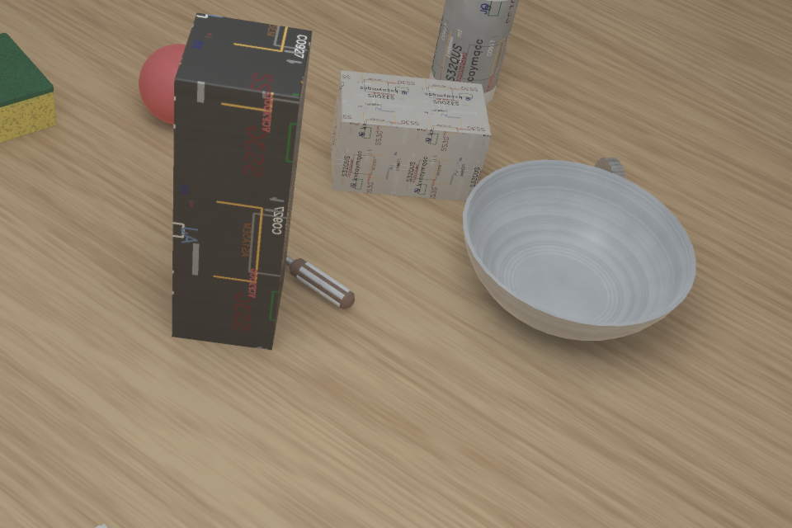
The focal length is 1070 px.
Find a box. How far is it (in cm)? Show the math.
Location: (234, 176)
Edge pixels: (173, 174), (294, 188)
Size in pixels = √((294 − 173)² + (188 − 174)²) = 122 px
Actual size ≈ 7.2 cm
Depth = focal length × actual size / size in pixels = 1070 × 7.2 / 122 = 63.1 cm
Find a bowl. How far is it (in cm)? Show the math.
Location: (577, 249)
Edge pixels: (463, 221), (692, 282)
Size in pixels = √((692 − 463)² + (282 − 221)²) = 237 px
Actual size ≈ 17.3 cm
Depth = focal length × actual size / size in pixels = 1070 × 17.3 / 237 = 78.1 cm
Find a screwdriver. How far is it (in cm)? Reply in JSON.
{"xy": [321, 283], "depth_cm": 78.4}
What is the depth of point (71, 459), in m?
0.66
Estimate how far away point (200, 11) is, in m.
1.03
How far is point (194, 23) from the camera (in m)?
0.63
